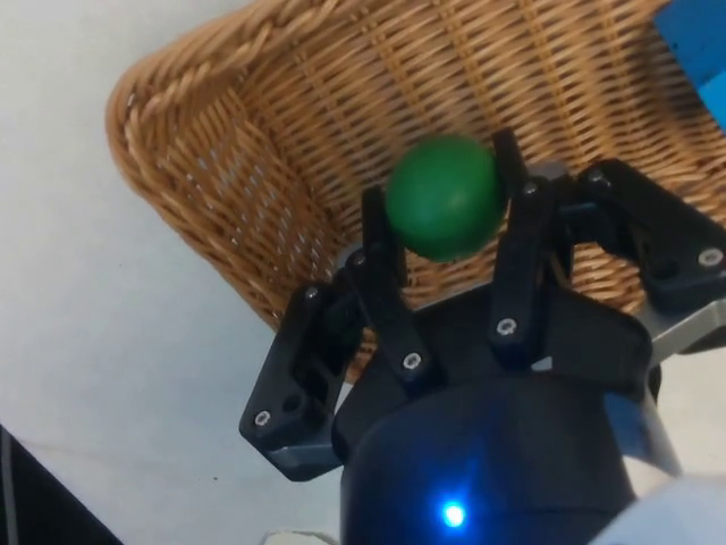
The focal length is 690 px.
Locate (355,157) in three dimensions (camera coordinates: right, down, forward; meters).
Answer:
(-0.004, -0.053, 0.290)

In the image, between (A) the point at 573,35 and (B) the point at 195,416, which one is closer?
(A) the point at 573,35

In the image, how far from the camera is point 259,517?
1.832 feet

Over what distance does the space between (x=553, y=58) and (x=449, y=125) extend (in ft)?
0.149

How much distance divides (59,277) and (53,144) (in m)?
0.087

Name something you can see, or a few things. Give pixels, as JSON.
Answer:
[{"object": "green ball", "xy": [444, 210]}]

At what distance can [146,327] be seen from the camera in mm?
400

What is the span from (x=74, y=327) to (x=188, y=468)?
0.516ft

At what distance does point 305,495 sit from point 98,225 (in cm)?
28.0

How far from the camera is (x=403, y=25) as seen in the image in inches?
9.93

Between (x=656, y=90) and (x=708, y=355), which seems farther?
(x=708, y=355)

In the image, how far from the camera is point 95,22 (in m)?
0.274

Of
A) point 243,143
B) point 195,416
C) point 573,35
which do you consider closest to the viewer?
point 573,35

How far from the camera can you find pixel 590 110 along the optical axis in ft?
0.897

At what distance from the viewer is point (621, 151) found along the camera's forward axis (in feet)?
0.940

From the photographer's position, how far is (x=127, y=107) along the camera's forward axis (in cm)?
22.1

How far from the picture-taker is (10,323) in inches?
15.84

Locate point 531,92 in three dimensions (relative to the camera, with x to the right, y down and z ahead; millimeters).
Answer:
(64, -74, 268)
